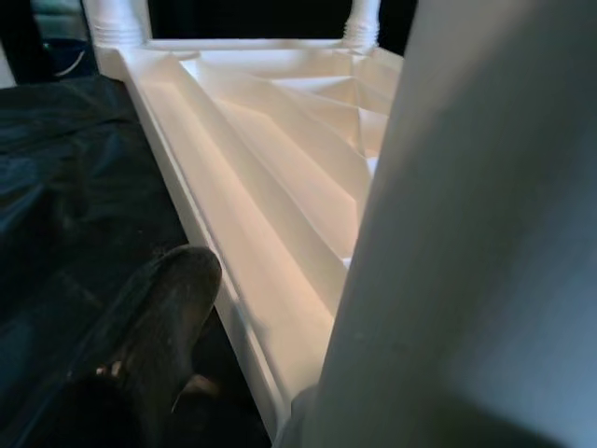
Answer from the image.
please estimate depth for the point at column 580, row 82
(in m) About 0.078 m.
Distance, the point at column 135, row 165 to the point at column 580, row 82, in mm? About 249 mm.
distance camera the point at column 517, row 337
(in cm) About 6.3 cm.
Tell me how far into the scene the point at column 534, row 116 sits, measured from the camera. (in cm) About 8.4 cm.
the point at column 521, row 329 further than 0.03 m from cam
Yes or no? Yes.
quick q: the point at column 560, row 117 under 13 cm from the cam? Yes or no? Yes.
